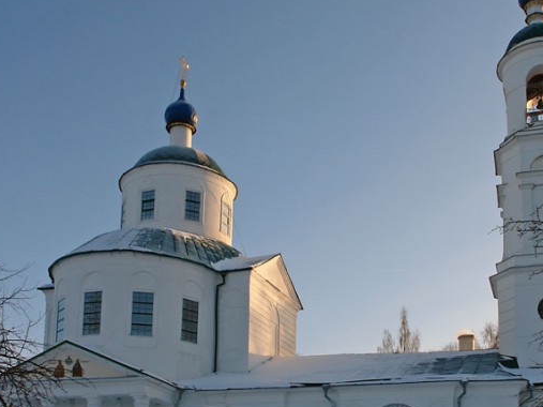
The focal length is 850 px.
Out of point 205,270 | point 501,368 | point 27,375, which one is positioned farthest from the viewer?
point 205,270

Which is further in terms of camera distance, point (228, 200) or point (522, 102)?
point (228, 200)

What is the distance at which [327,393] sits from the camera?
90.9ft

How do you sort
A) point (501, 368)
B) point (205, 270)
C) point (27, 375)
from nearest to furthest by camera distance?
point (27, 375)
point (501, 368)
point (205, 270)

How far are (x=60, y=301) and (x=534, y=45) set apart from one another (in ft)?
63.7

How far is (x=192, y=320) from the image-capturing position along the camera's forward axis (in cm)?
3131

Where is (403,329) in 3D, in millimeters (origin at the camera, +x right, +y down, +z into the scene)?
(8560, 8181, 55041)

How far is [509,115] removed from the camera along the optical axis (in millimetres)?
29855

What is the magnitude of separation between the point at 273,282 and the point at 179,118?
8807 mm

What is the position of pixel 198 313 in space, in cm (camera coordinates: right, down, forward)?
(-268, 405, 3154)

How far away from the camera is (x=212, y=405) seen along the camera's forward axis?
94.7 ft

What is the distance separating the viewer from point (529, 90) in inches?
1189

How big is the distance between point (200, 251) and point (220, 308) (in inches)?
93.9

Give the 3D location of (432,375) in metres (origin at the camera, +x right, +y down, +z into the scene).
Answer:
(5.13, 5.50, 27.01)

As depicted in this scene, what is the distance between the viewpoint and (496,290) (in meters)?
28.9

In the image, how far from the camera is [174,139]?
3789 cm

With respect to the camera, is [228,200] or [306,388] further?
[228,200]

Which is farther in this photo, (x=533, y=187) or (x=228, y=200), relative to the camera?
(x=228, y=200)

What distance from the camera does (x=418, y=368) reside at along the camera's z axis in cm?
2820

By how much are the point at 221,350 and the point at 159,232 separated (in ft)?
16.4

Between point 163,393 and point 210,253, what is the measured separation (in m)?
6.75

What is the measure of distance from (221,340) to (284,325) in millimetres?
4501

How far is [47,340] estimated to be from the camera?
33.1 metres
